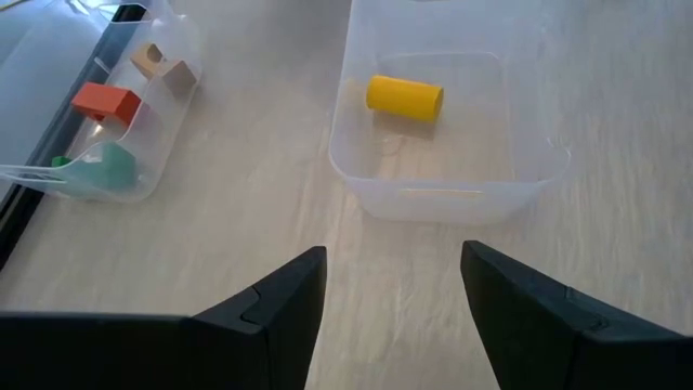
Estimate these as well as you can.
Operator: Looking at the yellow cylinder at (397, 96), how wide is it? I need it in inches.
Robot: 1.1 in or so.
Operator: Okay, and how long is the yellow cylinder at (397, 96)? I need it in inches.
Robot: It measures roughly 2.5 in.
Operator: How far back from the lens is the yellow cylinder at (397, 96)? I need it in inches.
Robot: Looks like 11.5 in.
